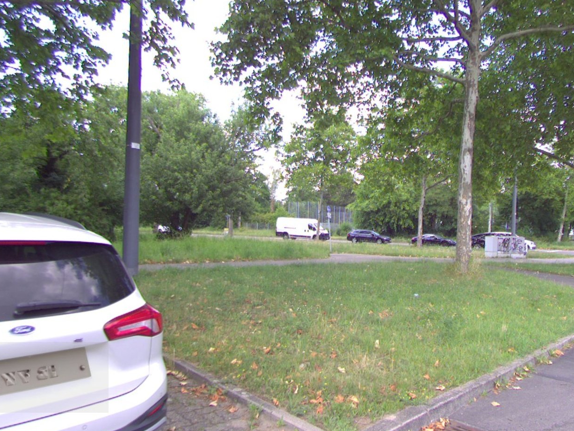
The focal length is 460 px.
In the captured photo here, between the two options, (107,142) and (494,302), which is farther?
(107,142)

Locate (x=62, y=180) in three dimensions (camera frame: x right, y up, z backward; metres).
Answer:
(-10.16, 1.54, -21.89)

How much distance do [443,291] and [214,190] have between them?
59.5ft

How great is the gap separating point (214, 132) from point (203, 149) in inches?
131

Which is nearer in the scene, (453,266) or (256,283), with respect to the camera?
(256,283)

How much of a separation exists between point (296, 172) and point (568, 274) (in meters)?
27.3

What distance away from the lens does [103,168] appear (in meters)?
20.6

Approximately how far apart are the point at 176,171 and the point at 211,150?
527 cm

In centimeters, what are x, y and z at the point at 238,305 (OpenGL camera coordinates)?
(-77, -140, -754)

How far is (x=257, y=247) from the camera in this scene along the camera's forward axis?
1939cm

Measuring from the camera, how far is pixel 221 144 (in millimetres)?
26772

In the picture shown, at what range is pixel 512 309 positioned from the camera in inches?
288

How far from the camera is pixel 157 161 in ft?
80.2

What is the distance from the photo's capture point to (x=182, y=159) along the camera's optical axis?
2441cm

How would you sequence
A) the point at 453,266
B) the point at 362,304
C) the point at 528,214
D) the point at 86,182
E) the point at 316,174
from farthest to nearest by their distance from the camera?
the point at 528,214 → the point at 316,174 → the point at 86,182 → the point at 453,266 → the point at 362,304

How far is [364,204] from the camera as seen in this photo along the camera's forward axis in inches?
2479

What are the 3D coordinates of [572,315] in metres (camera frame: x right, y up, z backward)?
(4.66, -1.56, -7.25)

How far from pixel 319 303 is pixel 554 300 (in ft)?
15.0

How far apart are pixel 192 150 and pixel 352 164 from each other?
15019 millimetres

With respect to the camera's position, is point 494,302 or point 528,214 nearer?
point 494,302

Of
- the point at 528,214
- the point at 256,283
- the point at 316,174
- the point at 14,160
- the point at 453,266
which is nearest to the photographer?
the point at 256,283

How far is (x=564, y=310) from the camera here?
7.57 metres

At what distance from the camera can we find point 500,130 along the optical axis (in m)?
18.8
